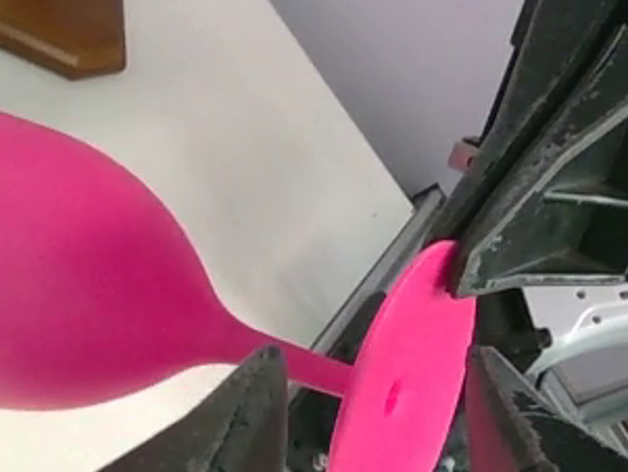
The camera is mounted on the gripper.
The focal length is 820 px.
Seen from the camera, pixel <416, 320> lies at a depth of seven inches.
The estimated depth of pixel <547, 464> from the camera is three inches.
Of pixel <449, 297> and pixel <624, 168>, the one in front from the camera's view is pixel <449, 297>.
